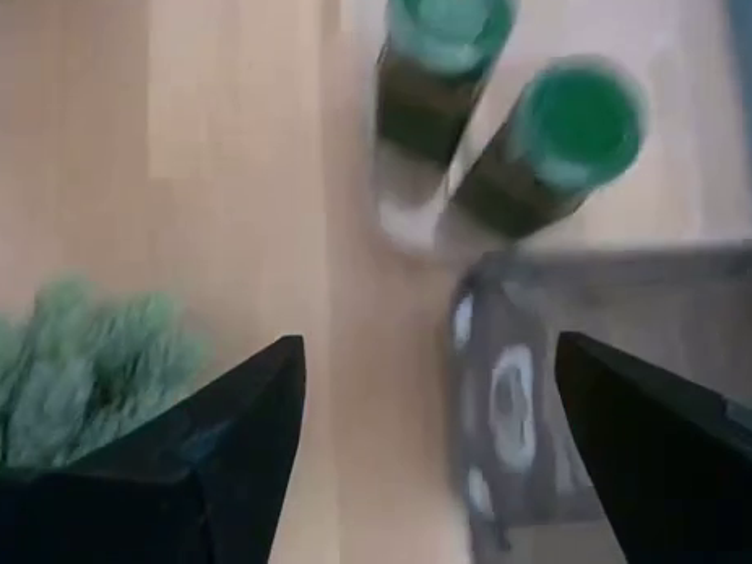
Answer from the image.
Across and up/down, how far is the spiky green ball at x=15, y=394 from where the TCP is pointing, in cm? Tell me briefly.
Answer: Needs 11.4 cm left and 2.8 cm down to point at the spiky green ball at x=15, y=394.
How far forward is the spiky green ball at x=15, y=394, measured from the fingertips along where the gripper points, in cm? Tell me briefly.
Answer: Around 3.1 cm forward.
